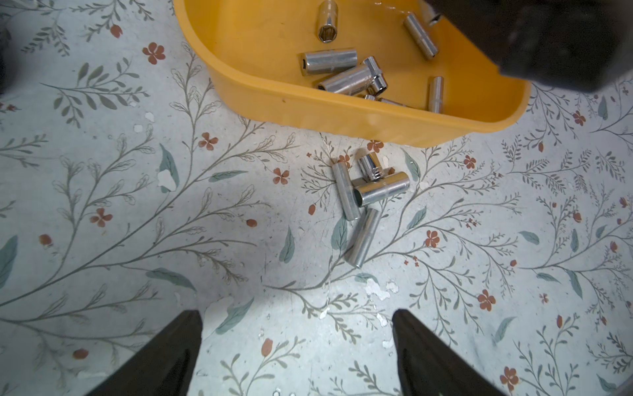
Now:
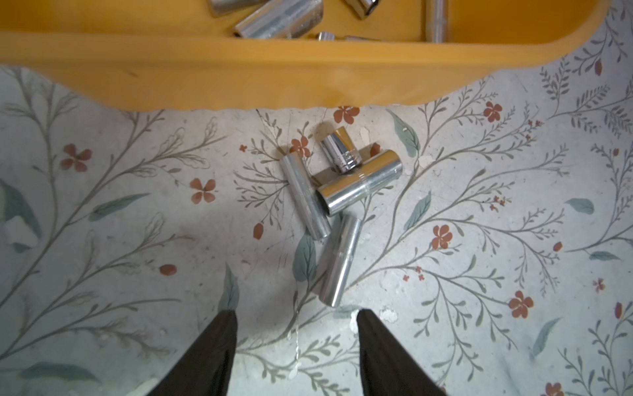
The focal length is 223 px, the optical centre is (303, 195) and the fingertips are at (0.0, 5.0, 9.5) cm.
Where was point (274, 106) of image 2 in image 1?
[335, 132]
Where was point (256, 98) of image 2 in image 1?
[328, 126]
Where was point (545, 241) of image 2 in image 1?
[504, 257]
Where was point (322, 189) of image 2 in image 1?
[358, 187]
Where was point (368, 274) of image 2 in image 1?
[381, 254]
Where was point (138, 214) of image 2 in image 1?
[239, 183]
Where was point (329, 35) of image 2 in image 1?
[372, 97]
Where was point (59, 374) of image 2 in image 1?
[170, 279]
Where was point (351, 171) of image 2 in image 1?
[377, 180]
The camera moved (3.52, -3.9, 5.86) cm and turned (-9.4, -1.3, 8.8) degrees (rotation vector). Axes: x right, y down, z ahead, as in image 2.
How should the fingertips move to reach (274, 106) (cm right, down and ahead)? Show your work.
Match in image 1: (335, 132)
Lens distortion: small
Corrected for the turn = (335, 132) rotated by (9.4, 1.3, -8.8) degrees = (329, 85)
Shift in x = 329 − 274 = 55 px
Pixels from centre = 329 − 303 = 26 px
Depth = (focal length × move right − pixels from centre × move ahead) ÷ shift = (223 × 3.52 − 26 × 5.86) ÷ 55 = (784.96 − 152.36) ÷ 55 = 632.6 ÷ 55 = 11.5 cm
Right of the camera ≈ -1.5 cm
Down from the camera ≈ -4.3 cm
From the fingertips = (right, down, depth) − fingertips = (-1.5, -4.3, 11.5) − (0.0, 5.0, 9.5) = (-1.5, -9.3, 2.0) cm
Would the fingertips close on that exact spot? no
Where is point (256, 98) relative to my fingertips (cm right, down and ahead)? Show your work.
Match in image 1: (328, 126)
Lens distortion: small
Corrected for the turn = (328, 126) rotated by (9.4, 1.3, -8.8) degrees = (320, 80)
Shift in x = 320 − 256 = 64 px
Pixels from centre = 320 − 303 = 17 px
Depth = (focal length × move right − pixels from centre × move ahead) ÷ shift = (223 × 3.52 − 17 × 5.86) ÷ 64 = (784.96 − 99.62) ÷ 64 = 685.34 ÷ 64 = 10.7 cm
Right of the camera ≈ -2.2 cm
Down from the camera ≈ -4.4 cm
From the fingertips = (right, down, depth) − fingertips = (-2.2, -4.4, 10.7) − (0.0, 5.0, 9.5) = (-2.2, -9.4, 1.2) cm
Would the fingertips close on that exact spot? no
